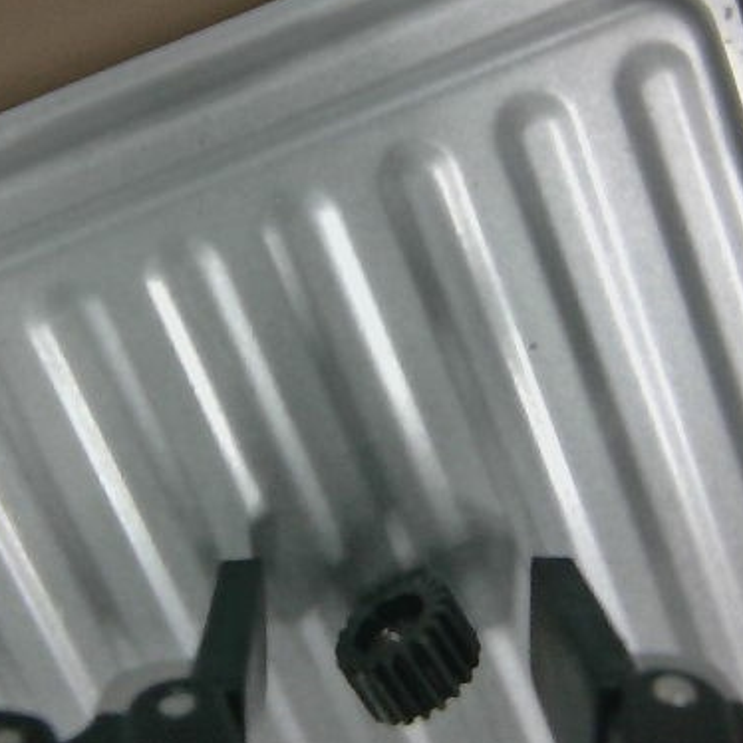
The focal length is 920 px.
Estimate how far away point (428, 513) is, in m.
0.157
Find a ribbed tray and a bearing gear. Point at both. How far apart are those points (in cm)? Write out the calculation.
Ribbed tray: at (185, 50), depth ≈ 13.4 cm
Bearing gear: at (408, 648), depth ≈ 14.1 cm
Difference in the image plane ≈ 9.6 cm
Depth difference = 14.1 - 13.4 = 0.7 cm
Total distance = sqrt(difference in the image plane^2 + depth difference^2) = sqrt(9.6^2 + 0.7^2) = 9.6 cm
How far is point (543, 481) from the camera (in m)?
0.157
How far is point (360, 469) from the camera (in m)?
0.155
